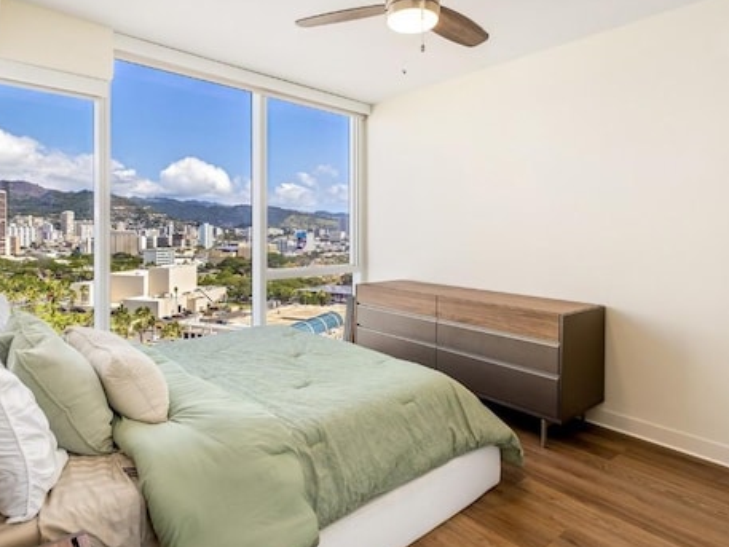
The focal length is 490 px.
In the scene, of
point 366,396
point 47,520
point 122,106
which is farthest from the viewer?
point 122,106

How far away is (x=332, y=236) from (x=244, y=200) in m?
1.03

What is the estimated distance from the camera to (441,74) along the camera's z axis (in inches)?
157

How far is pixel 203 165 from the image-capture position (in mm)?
3886

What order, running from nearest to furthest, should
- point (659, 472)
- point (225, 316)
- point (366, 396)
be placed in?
point (366, 396) < point (659, 472) < point (225, 316)

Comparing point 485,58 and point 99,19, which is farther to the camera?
point 485,58

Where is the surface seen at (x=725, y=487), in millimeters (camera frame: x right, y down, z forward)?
(1826, 1087, 2469)

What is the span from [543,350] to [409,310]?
3.65 feet

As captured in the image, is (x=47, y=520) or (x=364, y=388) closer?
(x=47, y=520)

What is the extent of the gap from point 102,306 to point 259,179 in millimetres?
1586

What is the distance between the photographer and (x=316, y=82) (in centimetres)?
418

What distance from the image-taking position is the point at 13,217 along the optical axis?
9.98 ft

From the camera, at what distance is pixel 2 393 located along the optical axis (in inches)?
47.6

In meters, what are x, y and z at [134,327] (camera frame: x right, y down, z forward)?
(-1.68, 0.40, 3.54)

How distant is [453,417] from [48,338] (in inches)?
64.8

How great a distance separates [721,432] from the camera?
8.92 ft

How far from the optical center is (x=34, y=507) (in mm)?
1217

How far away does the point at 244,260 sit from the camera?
416cm

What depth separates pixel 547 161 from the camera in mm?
3481

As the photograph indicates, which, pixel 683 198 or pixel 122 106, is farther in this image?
pixel 122 106

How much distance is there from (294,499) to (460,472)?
0.94 m

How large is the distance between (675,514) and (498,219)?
2.23 metres

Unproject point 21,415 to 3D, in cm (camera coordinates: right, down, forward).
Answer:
(-89, 37, 124)
